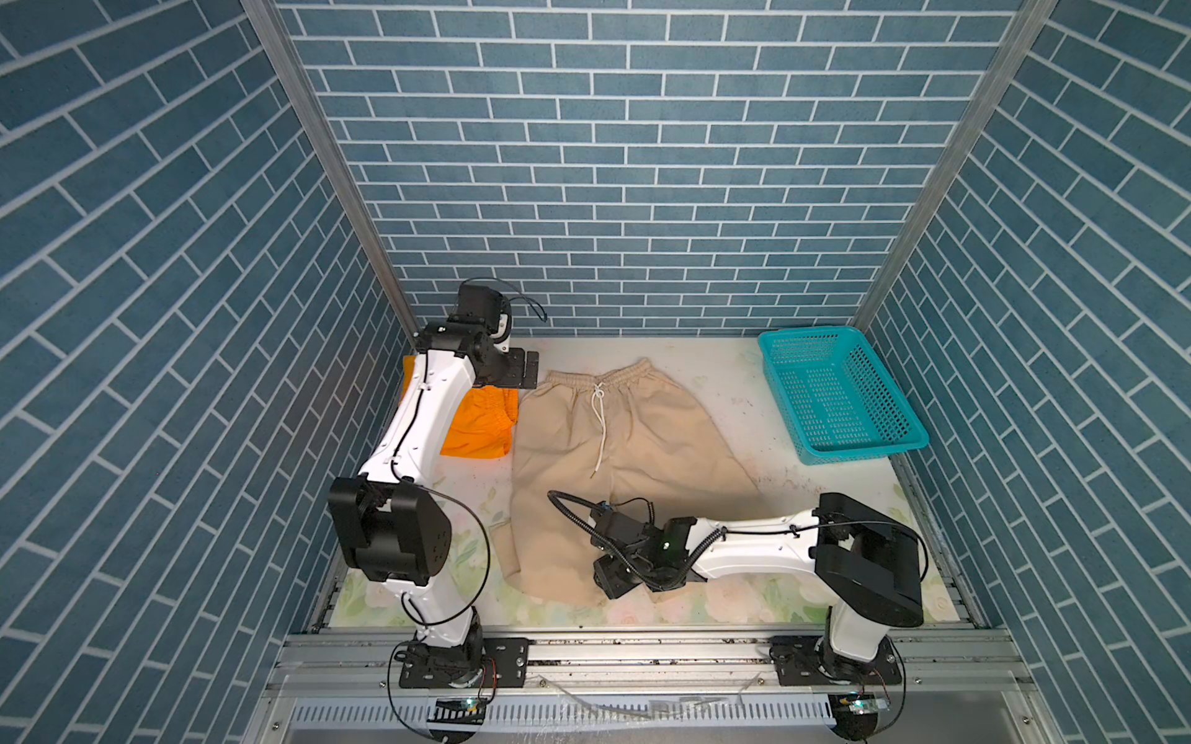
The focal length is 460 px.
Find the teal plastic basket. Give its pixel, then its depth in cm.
(837, 405), 110.7 cm
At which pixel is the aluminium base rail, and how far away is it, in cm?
(983, 661), 76.6 cm
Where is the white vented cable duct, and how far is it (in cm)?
(537, 714), 71.0 cm
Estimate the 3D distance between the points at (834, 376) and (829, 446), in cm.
22.1
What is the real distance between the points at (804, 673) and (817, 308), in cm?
85.2
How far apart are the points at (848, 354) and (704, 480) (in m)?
0.52
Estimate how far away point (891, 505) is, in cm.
94.4
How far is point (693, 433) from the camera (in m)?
1.04
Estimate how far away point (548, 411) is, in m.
1.07
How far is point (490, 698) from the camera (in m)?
0.72
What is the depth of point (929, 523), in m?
0.96
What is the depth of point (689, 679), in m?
0.74
